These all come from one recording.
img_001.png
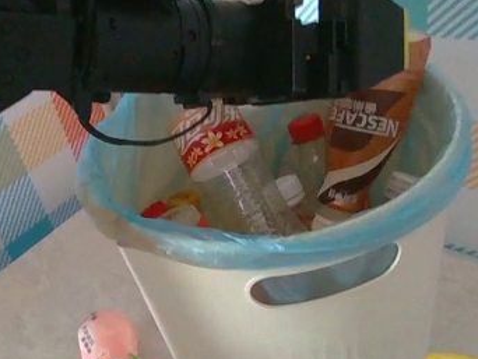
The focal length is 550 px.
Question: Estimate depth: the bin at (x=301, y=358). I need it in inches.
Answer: 13.8

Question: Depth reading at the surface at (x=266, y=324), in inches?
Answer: 13.0

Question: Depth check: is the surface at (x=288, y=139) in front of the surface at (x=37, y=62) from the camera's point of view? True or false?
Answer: False

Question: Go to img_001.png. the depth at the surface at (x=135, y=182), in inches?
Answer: 16.2

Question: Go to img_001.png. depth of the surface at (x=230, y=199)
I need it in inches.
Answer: 16.1

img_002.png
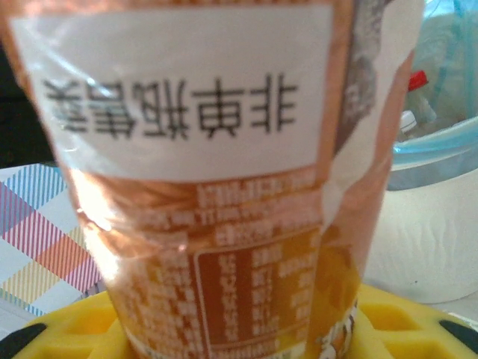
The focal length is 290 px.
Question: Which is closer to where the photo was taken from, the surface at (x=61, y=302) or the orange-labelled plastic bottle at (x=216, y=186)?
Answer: orange-labelled plastic bottle at (x=216, y=186)

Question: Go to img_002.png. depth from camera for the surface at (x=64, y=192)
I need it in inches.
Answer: 26.0

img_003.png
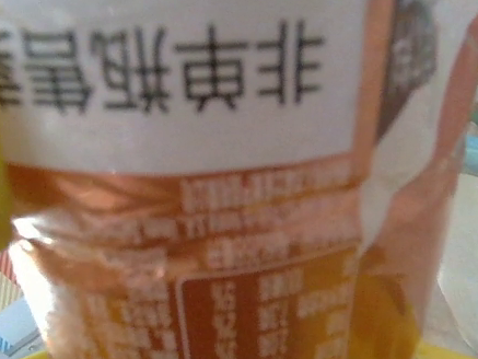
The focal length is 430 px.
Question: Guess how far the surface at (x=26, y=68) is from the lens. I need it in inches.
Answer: 1.8

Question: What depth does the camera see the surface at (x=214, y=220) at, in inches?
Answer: 1.9

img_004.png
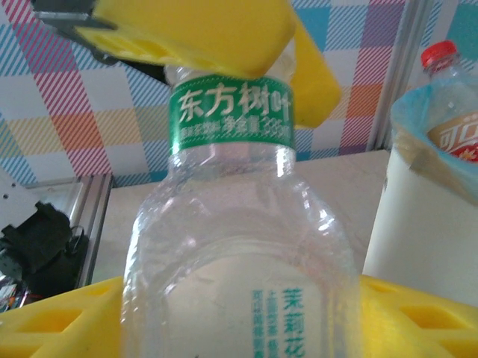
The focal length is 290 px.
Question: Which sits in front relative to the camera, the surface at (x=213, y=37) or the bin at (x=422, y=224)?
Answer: surface at (x=213, y=37)

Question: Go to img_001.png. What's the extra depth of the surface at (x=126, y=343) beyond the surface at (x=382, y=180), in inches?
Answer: 5.2

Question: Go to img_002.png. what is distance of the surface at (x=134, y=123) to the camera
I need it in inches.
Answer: 1.7

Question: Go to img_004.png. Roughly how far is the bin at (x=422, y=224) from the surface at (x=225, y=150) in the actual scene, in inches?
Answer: 7.8

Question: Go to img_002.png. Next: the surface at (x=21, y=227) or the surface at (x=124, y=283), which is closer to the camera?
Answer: surface at (x=124, y=283)

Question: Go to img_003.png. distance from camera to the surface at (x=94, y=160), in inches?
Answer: 1.9

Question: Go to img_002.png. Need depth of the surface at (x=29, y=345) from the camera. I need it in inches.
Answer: 2.2

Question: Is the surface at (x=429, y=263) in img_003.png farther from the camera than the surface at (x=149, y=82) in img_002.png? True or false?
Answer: True

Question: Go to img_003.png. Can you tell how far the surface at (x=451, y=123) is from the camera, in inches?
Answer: 2.4

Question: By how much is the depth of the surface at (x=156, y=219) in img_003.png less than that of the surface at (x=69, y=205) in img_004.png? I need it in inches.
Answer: 22.9

